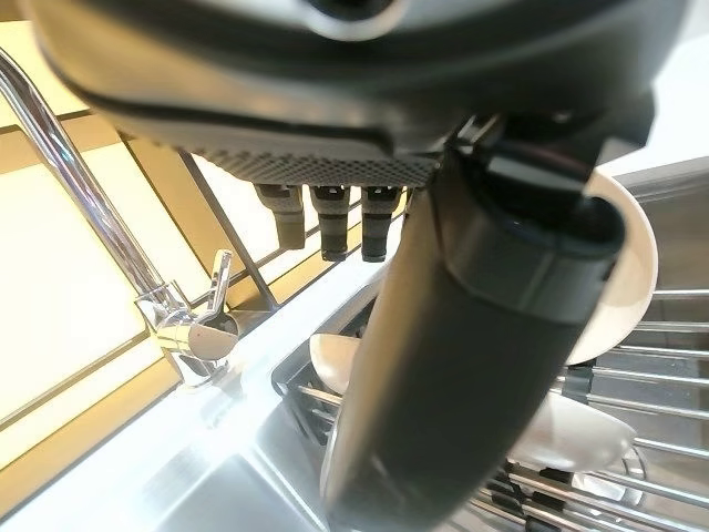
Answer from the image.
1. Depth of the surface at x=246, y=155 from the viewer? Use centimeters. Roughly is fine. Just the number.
7
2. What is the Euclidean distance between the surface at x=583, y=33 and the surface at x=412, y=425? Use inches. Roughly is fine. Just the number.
3
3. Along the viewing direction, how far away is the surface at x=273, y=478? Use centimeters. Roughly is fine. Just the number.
34
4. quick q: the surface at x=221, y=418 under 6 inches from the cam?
no
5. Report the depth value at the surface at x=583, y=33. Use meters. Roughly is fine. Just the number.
0.04
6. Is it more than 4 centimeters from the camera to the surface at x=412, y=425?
yes
